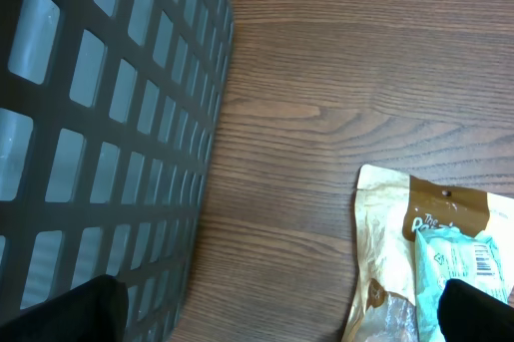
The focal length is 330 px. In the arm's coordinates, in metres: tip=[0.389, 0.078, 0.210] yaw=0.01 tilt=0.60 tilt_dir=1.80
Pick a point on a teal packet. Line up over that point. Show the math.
Teal packet: at (456, 255)
Spot straight below the gripper: (307, 244)
Gap right in the image ~ 0.116 m
Gap up in the image ~ -0.003 m
Image right, in the arm's axes = (cos(yaw), sin(yaw)) = (cos(0.01), sin(0.01)) = (1.000, 0.010)
Image up, in the arm's axes = (-sin(yaw), cos(yaw)) = (-0.010, 1.000)
Move = gap right * image right + gap up * image up = 0.116 * (1.000, 0.010) + (-0.003) * (-0.010, 1.000) = (0.116, -0.002) m
Target = tip + move = (0.389, 0.078) + (0.116, -0.002) = (0.505, 0.076) m
Length of the move = sqrt(0.116**2 + (-0.002)**2) = 0.116 m
Lined up before the move (within 0.02 m)? 0.116 >= 0.02, so no
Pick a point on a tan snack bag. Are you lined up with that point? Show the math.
Tan snack bag: at (405, 204)
Spot straight below the gripper: (307, 244)
Gap right in the image ~ 0.084 m
Gap up in the image ~ 0.036 m
Image right, in the arm's axes = (cos(yaw), sin(yaw)) = (cos(0.01), sin(0.01)) = (1.000, 0.010)
Image up, in the arm's axes = (-sin(yaw), cos(yaw)) = (-0.010, 1.000)
Move = gap right * image right + gap up * image up = 0.084 * (1.000, 0.010) + 0.036 * (-0.010, 1.000) = (0.084, 0.037) m
Target = tip + move = (0.389, 0.078) + (0.084, 0.037) = (0.473, 0.115) m
Length of the move = sqrt(0.084**2 + 0.037**2) = 0.092 m
Lined up (within 0.02 m)? 0.092 >= 0.02, so no
